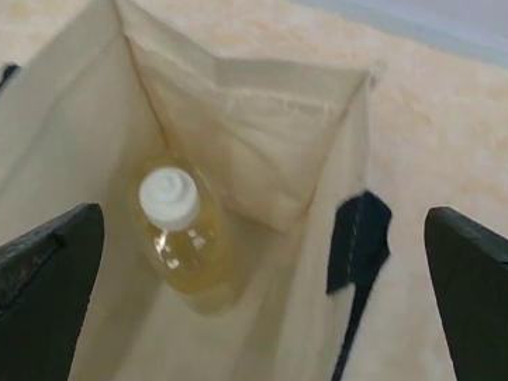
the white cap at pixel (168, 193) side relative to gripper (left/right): left
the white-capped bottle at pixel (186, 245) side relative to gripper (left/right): left
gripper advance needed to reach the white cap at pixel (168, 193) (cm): 8.0
